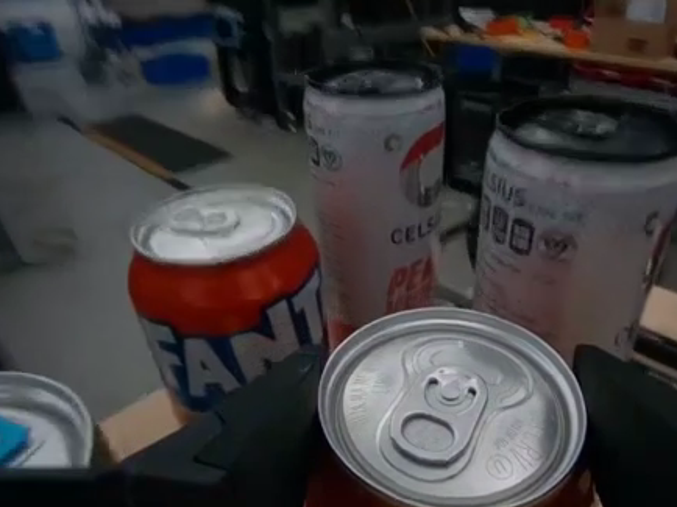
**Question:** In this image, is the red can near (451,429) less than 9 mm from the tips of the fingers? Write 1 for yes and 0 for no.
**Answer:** 0

